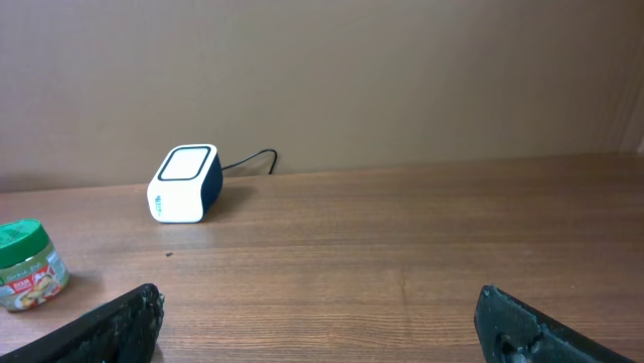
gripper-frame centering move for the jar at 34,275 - left 315 millimetres; down 172 millimetres
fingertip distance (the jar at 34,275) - 414 millimetres
